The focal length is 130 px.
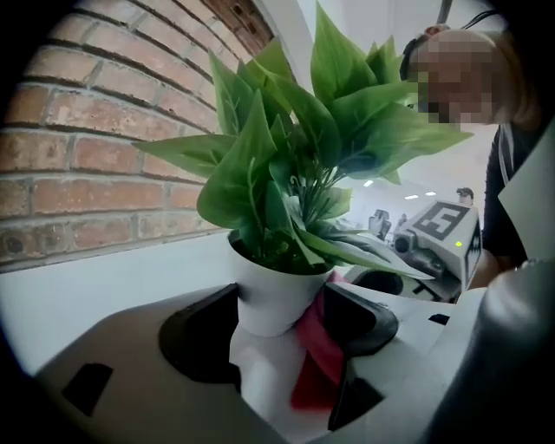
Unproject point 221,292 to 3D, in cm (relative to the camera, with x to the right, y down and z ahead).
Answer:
(-3.5, 4.2, 6.8)

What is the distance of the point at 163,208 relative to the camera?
0.210 m

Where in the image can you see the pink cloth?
(317,347)

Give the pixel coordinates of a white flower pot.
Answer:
(273, 300)

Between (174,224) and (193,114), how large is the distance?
0.779 ft

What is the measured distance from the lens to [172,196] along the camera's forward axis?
0.727ft

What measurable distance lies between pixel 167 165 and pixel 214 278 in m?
0.228

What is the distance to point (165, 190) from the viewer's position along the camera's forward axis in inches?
8.04

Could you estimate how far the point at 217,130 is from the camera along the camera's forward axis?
26.1 centimetres

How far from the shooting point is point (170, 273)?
167 millimetres

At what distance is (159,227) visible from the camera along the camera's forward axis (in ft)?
0.690

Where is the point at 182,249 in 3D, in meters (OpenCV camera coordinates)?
(-0.206, 0.059, 0.238)

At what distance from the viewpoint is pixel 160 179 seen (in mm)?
190

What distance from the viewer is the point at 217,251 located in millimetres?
279

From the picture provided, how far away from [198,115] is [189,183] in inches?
5.84
